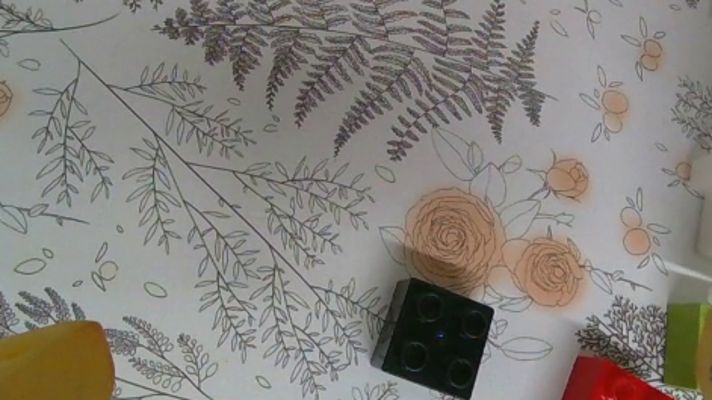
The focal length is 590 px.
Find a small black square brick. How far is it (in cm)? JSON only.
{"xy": [433, 340], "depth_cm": 19.3}
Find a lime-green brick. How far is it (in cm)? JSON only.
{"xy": [687, 317], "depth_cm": 22.7}
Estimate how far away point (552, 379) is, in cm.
21.9
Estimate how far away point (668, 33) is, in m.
0.280
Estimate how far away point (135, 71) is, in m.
0.216
